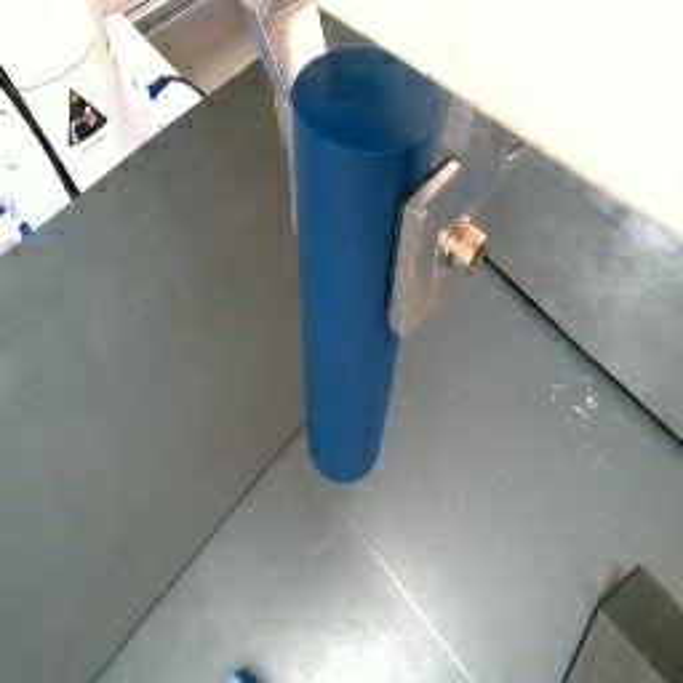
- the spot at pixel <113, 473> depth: 29 centimetres
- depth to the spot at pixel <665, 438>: 38 centimetres
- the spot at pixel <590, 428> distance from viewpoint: 39 centimetres
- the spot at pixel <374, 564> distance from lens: 34 centimetres
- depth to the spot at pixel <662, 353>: 37 centimetres
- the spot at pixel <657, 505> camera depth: 36 centimetres
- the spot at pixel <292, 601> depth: 33 centimetres
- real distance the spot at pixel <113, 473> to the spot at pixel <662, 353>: 46 centimetres
